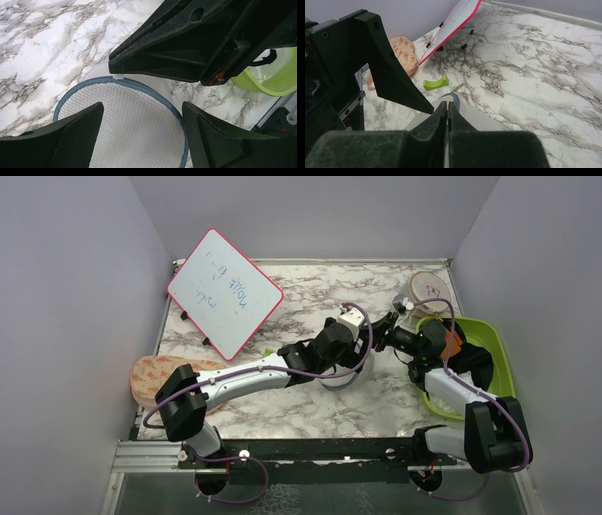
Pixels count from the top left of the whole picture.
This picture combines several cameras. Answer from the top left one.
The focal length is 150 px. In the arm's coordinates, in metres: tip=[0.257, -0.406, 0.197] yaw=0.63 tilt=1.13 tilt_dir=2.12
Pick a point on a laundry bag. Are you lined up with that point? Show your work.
Laundry bag: pixel (136, 122)
Where the gripper would land if lowered straight down: (142, 104)
Error right in the picture ≈ -0.004 m
Error up in the picture ≈ -0.017 m
Picture right, in the arm's axes = (cos(yaw), sin(yaw)) = (cos(0.63), sin(0.63)) = (0.808, 0.589)
Picture up, in the arm's axes = (-sin(yaw), cos(yaw)) = (-0.589, 0.808)
Move = error right * picture right + error up * picture up = -0.004 * (0.808, 0.589) + (-0.017) * (-0.589, 0.808) = (0.007, -0.016) m
Target = tip + move = (0.257, -0.406) + (0.007, -0.016) = (0.264, -0.422) m
Distance to move = sqrt(0.007^2 + (-0.016)^2) = 0.017 m
Lined up (within 0.02 m)? 0.017 < 0.02, so yes
